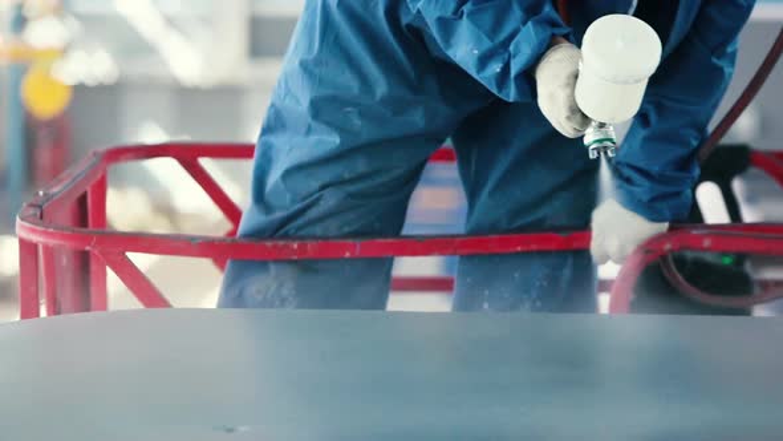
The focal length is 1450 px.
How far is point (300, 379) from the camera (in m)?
1.510
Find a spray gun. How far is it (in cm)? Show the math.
Pixel: (615, 76)
Endpoints: (593, 158), (628, 15)
Size in the image = √((628 - 593)² + (158 - 15)²) = 147 px
Real size ≈ 17.6 cm
Distance from the camera = focal length · real size / size in the image = 1450 · 17.6 / 147 = 173.6 cm
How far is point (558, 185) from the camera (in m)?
2.448
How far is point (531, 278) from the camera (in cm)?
247.9
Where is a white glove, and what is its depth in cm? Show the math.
Pixel: (560, 89)
Endpoints: (555, 47), (568, 137)
Size in the image = √((568 - 555)² + (137 - 47)²) = 91 px
Real size ≈ 11.8 cm
Distance from the camera = focal length · real size / size in the image = 1450 · 11.8 / 91 = 188.0 cm
